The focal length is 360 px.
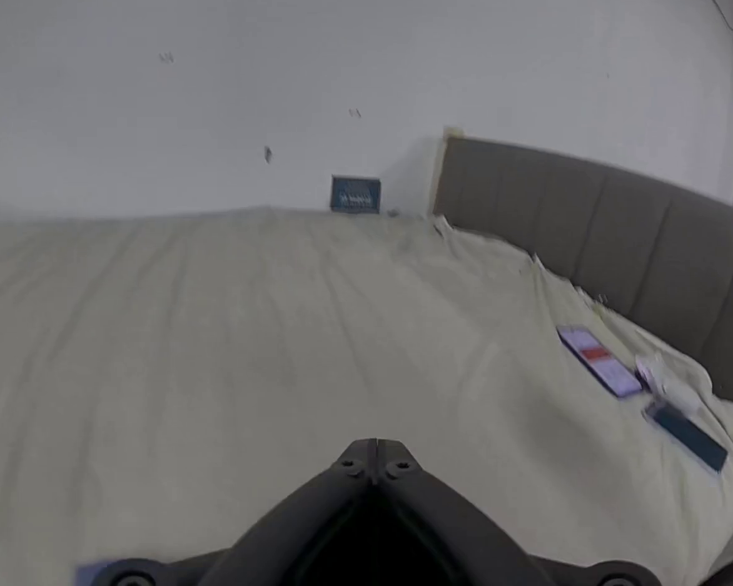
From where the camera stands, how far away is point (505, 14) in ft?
3.459

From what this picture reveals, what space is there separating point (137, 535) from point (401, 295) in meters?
0.503

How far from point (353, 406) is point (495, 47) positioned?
141.9cm

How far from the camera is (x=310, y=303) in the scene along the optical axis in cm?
53.3

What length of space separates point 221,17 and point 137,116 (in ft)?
1.241

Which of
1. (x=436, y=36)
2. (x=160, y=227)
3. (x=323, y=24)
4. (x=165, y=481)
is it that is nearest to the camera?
(x=165, y=481)

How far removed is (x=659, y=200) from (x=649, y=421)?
15.80 inches

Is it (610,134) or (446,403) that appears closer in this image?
(446,403)

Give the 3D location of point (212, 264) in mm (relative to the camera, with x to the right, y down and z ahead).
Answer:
(-282, -51, 610)

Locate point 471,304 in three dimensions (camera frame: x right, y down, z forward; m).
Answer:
(0.181, 0.021, 0.590)

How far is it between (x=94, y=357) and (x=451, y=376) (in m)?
0.433

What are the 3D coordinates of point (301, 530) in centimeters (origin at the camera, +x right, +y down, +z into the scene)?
(-1.4, 5.1, 6.5)

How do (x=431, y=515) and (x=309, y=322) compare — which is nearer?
(x=431, y=515)

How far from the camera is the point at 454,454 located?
0.313 metres

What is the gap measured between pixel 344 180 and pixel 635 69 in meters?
1.889

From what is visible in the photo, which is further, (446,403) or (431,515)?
(446,403)

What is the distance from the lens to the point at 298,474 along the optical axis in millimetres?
272

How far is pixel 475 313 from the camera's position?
22.18 inches

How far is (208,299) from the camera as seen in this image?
500mm

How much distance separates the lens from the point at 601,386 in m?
0.422

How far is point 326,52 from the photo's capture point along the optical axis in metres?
0.938

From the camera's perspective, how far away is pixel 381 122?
1110 millimetres

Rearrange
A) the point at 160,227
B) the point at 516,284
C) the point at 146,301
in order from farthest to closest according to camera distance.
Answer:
the point at 160,227 > the point at 516,284 > the point at 146,301
